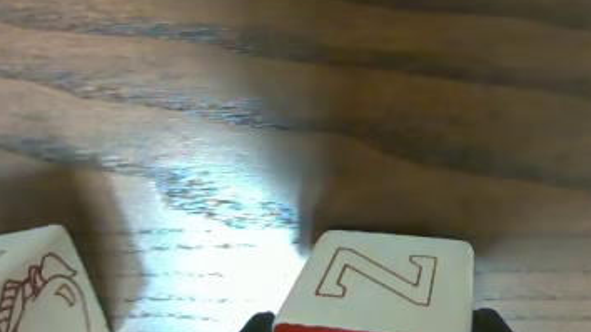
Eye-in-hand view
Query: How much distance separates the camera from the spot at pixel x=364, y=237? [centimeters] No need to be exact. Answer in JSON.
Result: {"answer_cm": 11}
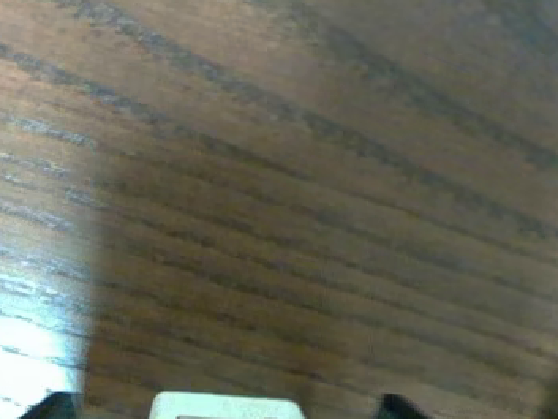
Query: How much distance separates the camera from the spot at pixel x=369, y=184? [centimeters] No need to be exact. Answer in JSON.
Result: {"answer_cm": 11}
